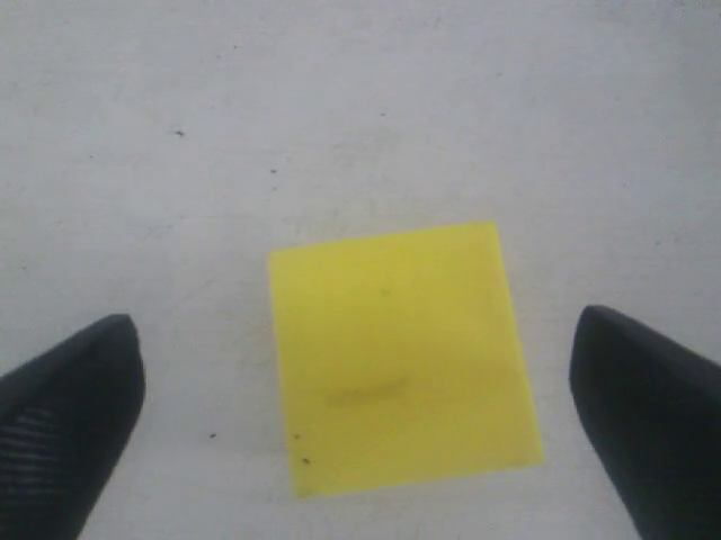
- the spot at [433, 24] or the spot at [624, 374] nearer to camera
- The spot at [624, 374].
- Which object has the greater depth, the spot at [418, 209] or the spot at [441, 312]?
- The spot at [418, 209] is more distant.
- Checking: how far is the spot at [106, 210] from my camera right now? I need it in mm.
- The spot at [106, 210] sits about 213 millimeters away.
